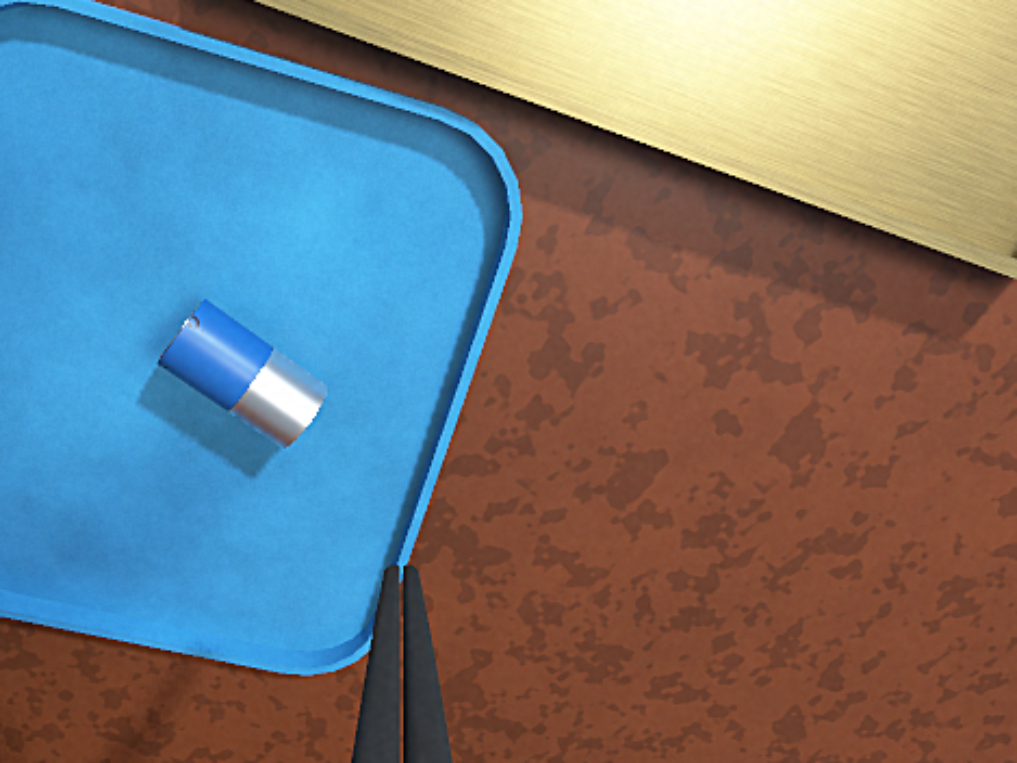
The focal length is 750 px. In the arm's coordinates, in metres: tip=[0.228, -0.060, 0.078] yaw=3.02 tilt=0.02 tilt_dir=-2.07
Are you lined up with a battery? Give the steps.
Battery: at (243, 376)
Going straight down, the gripper lands at: (398, 373)
Gap right in the picture ≈ -0.048 m
Gap up in the picture ≈ 0.009 m
Picture right, in the arm's axes = (cos(yaw), sin(yaw)) = (cos(3.02), sin(3.02)) = (-0.993, 0.121)
Picture up, in the arm's axes = (-sin(yaw), cos(yaw)) = (-0.121, -0.993)
Move = gap right * picture right + gap up * picture up = -0.048 * (-0.993, 0.121) + 0.009 * (-0.121, -0.993) = (0.047, -0.015) m
Target = tip + move = (0.228, -0.060) + (0.047, -0.015) = (0.275, -0.075) m
Distance to move = sqrt(0.047^2 + (-0.015)^2) = 0.049 m
Lined up (within 0.02 m)? 0.049 >= 0.02, so no
